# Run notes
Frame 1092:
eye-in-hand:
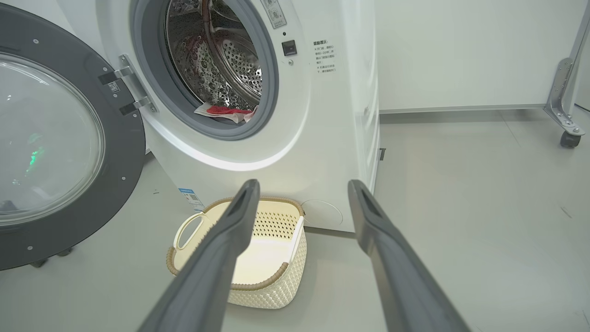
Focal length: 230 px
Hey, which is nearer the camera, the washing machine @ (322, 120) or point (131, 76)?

The washing machine @ (322, 120)

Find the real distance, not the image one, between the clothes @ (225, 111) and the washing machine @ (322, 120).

About 26.4 cm

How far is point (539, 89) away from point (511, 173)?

About 32.7 cm

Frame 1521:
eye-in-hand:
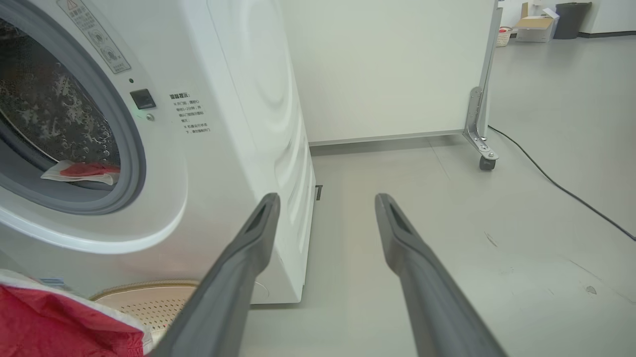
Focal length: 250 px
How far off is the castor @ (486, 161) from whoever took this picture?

About 70.0 cm

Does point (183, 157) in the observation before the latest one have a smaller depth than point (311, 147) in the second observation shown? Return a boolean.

True

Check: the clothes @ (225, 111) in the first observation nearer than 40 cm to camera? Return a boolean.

False

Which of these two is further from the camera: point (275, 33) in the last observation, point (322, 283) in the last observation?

Point (322, 283) in the last observation

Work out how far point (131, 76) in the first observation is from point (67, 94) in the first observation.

About 12.2 cm

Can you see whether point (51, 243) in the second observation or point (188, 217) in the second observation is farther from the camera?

Point (51, 243) in the second observation

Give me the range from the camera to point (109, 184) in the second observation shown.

About 38.9 cm

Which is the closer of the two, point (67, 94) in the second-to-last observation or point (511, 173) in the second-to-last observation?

Point (67, 94) in the second-to-last observation

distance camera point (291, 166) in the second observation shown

About 47.9 cm

